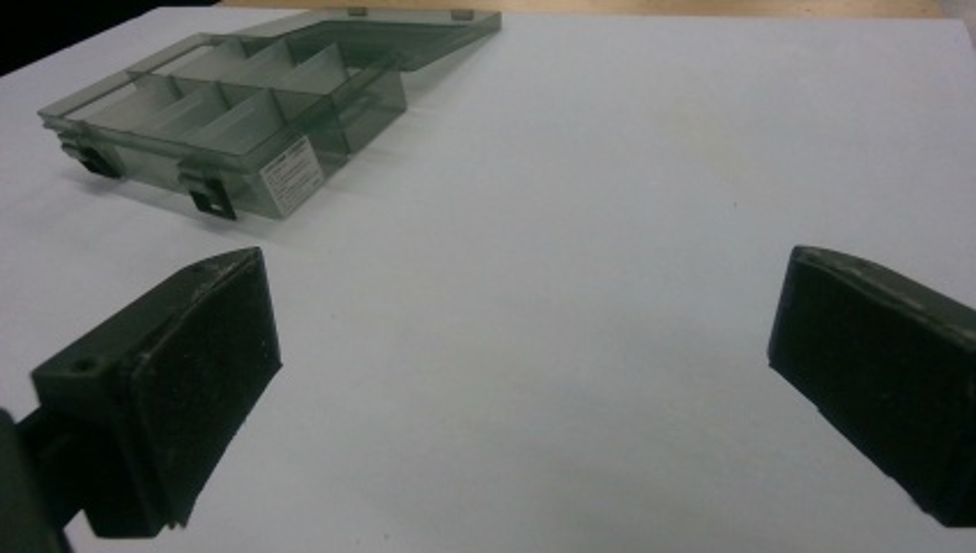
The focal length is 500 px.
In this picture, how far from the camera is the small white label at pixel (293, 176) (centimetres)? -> 26.3 cm
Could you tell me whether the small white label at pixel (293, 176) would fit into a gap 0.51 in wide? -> nope
